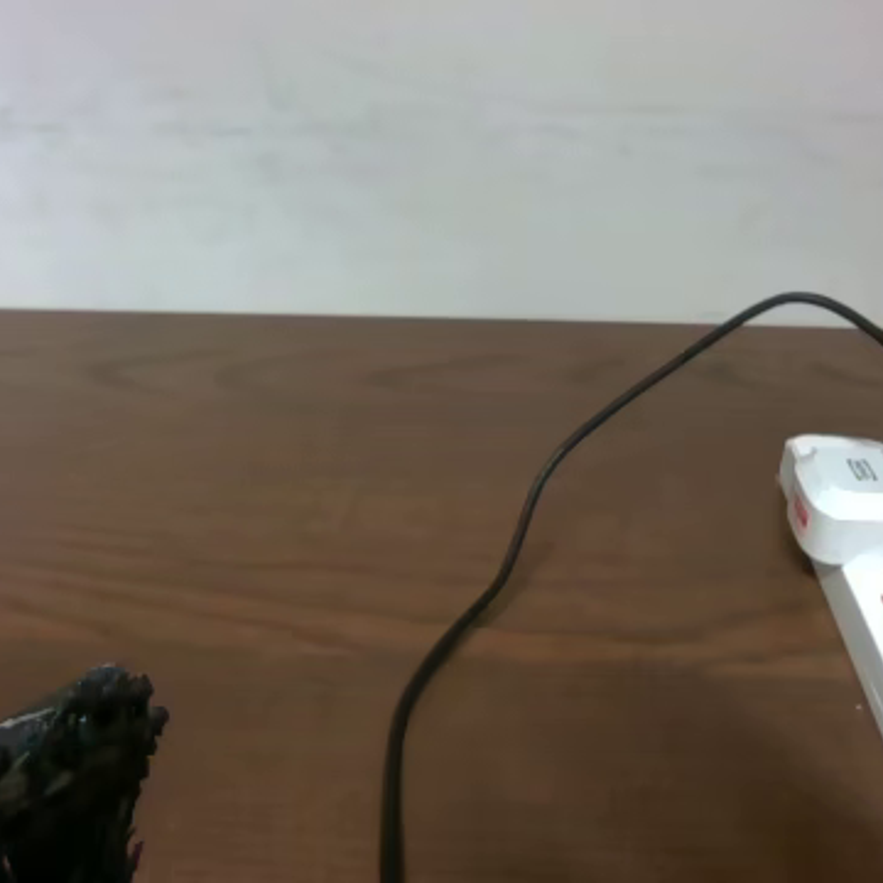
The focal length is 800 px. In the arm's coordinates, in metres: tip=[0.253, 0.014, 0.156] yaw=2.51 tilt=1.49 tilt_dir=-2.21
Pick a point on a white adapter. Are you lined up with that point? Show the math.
White adapter: at (879, 516)
Spot straight below the gripper: below the picture
Gap right in the picture ≈ 0.145 m
Gap up in the picture ≈ 0.203 m
Picture right, in the arm's axes = (cos(yaw), sin(yaw)) = (cos(2.51), sin(2.51)) = (-0.807, 0.590)
Picture up, in the arm's axes = (-sin(yaw), cos(yaw)) = (-0.590, -0.807)
Move = gap right × picture right + gap up × picture up = 0.145 × (-0.807, 0.590) + 0.203 × (-0.590, -0.807) = (-0.237, -0.078) m
New position = tip + move = (0.253, 0.014) + (-0.237, -0.078) = (0.016, -0.064) m
Length of the move = √((-0.237)² + (-0.078)²) = 0.250 m
Lined up (within 0.02 m)? 0.250 ≥ 0.02, so no
